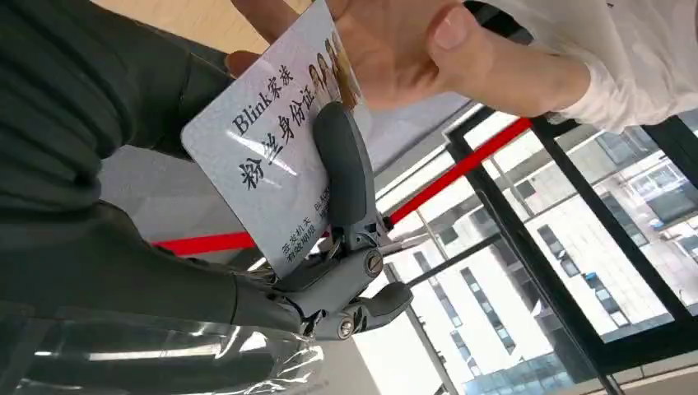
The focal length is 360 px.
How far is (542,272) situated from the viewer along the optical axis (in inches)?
118.69

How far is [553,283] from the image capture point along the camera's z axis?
298.5 centimetres

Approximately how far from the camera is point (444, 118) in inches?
130.77

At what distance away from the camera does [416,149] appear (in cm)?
342.0

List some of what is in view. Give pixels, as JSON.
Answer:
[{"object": "white printed card", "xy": [276, 156]}]

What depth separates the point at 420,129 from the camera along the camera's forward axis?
3190 mm

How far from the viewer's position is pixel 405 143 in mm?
3258
